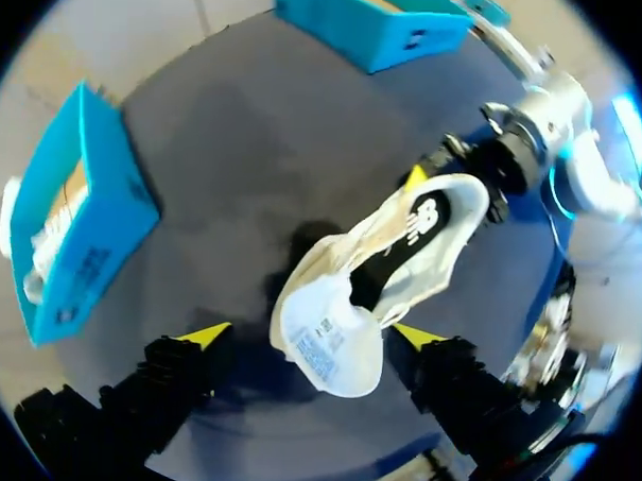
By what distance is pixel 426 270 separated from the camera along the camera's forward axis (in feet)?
0.74

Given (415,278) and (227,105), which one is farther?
(227,105)

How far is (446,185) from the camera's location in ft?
0.68

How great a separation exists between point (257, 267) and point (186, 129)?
0.25 metres

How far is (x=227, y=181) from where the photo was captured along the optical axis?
0.28 meters

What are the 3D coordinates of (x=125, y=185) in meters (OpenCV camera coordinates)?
(-0.245, -0.071, 0.197)

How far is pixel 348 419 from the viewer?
0.27 meters

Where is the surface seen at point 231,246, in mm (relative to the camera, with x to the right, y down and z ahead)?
(-114, 8, 272)

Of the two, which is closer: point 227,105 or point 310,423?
point 310,423

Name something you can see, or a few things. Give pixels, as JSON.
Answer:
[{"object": "raised tongue", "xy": [331, 339]}]

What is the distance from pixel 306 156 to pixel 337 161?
0.04 m

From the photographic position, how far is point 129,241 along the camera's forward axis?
0.23 meters

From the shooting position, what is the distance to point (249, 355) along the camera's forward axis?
26.3 cm

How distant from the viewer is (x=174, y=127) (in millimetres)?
275

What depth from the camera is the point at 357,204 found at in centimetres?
29.1

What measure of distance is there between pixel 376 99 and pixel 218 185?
281 mm

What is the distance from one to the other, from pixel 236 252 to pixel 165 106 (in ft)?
1.01

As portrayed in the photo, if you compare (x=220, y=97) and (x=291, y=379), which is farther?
(x=220, y=97)
